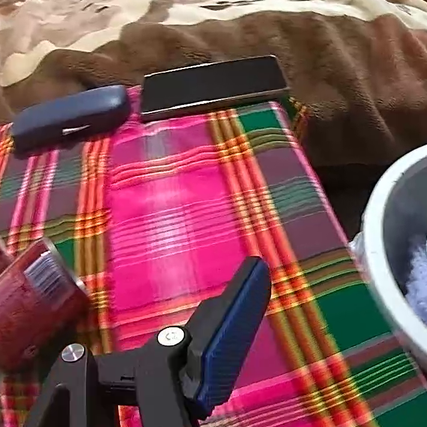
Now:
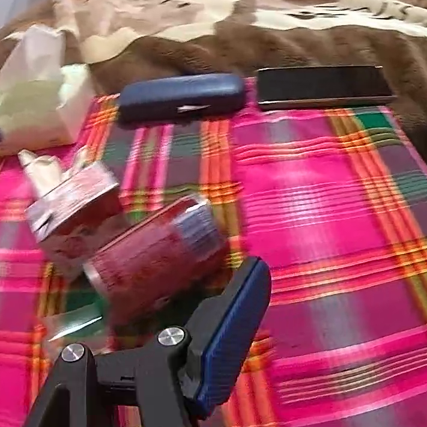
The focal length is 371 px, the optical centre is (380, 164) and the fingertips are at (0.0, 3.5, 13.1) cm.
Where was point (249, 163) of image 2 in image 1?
[121, 187]
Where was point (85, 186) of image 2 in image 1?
out of view
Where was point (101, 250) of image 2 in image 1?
out of view
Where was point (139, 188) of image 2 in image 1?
[24, 225]
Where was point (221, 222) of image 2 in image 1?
[89, 258]
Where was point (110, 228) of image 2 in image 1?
out of view
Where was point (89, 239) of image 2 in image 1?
out of view
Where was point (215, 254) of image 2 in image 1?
[69, 299]
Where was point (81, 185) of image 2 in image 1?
out of view
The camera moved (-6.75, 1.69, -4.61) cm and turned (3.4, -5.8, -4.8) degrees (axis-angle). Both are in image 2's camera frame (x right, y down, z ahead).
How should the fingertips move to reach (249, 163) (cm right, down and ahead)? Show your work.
Same point in image 1: (121, 187)
Lens distortion: too large to triangulate
Estimated depth ~ 30.5 cm
Right of the camera ~ -11.3 cm
Down from the camera ~ 0.0 cm
From the fingertips = (right, down, depth) - fingertips = (-11.3, 0.0, 30.5) - (0.0, 3.5, 13.1) = (-11.3, -3.5, 17.4) cm
Between the fingers? no
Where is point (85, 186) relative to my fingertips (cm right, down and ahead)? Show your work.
Same point in image 1: out of view, so can't triangulate
Estimated depth ~ 18.7 cm
Right of the camera ~ -19.5 cm
Down from the camera ~ 1.5 cm
From the fingertips = (right, down, depth) - fingertips = (-19.5, 1.5, 18.7) - (0.0, 3.5, 13.1) = (-19.5, -2.0, 5.6) cm
Between the fingers? no
